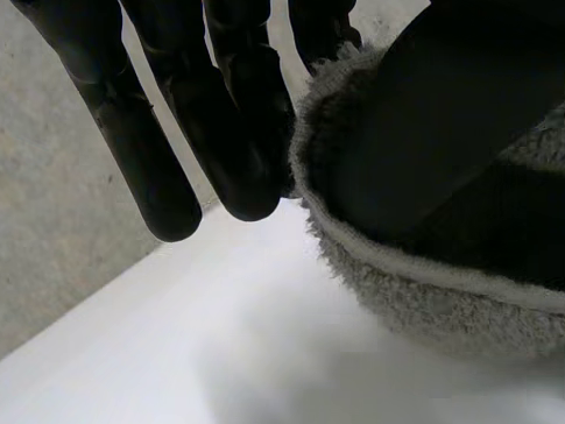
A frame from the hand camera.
(1) please estimate depth for the surface at [169, 132]
Solution: about 56.5 centimetres
(2) Which lies at the greater depth: the surface at [381, 8] or the surface at [65, 179]?
Solution: the surface at [381, 8]
(3) Quick sanity check: the surface at [76, 299] more than 100 centimetres out from the camera?
Solution: no
(4) Do you think the surface at [127, 197] or the surface at [210, 361] is closer to the camera?
Solution: the surface at [210, 361]
